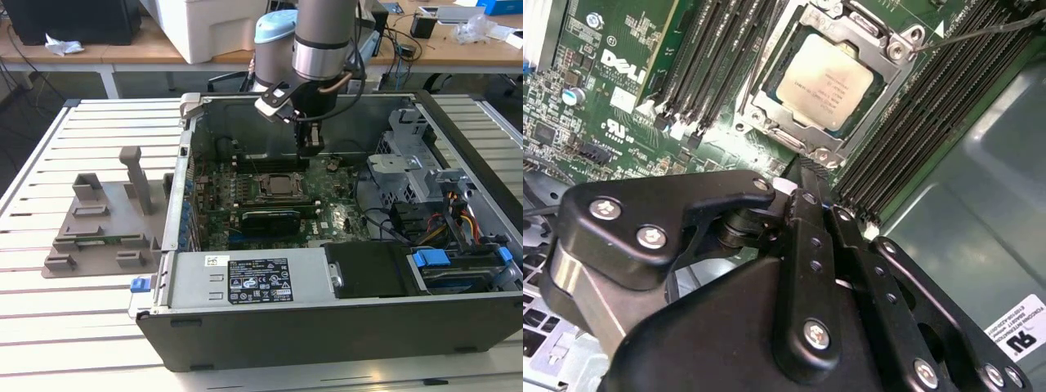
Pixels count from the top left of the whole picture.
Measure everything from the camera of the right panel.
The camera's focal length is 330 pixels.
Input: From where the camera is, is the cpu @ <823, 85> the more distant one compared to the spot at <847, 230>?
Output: yes
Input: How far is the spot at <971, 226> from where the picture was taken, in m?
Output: 0.165 m
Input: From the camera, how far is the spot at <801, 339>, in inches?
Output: 2.4 in
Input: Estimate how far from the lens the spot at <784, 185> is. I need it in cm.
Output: 14.1 cm
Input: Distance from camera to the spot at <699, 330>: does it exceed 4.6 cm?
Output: yes
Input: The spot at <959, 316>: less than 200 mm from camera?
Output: yes
